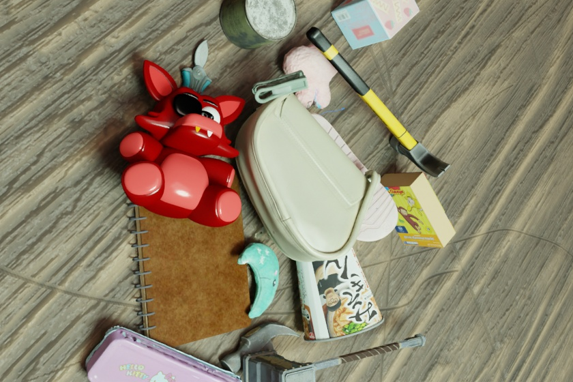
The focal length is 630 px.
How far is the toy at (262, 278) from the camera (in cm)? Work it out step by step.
Edges: (251, 243), (265, 311)
True size ≈ 10.1 cm
Size in the image = sqrt((265 - 251)^2 + (311 - 243)^2) = 69 px
Distance from the camera = focal length * true size / size in the image = 630 * 10.1 / 69 = 92.2 cm
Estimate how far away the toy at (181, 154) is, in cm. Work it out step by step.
Edges: (156, 64), (156, 214)
True size ≈ 19.1 cm
Size in the image = 214 - 64 = 150 px
Distance from the camera = focal length * true size / size in the image = 630 * 19.1 / 150 = 80.2 cm
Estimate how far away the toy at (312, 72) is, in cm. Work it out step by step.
Edges: (309, 45), (309, 107)
True size ≈ 9.9 cm
Size in the image = 107 - 45 = 62 px
Distance from the camera = focal length * true size / size in the image = 630 * 9.9 / 62 = 100.6 cm
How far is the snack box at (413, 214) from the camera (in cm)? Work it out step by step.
Edges: (395, 173), (435, 247)
True size ≈ 14.4 cm
Size in the image = sqrt((435 - 395)^2 + (247 - 173)^2) = 84 px
Distance from the camera = focal length * true size / size in the image = 630 * 14.4 / 84 = 108.0 cm
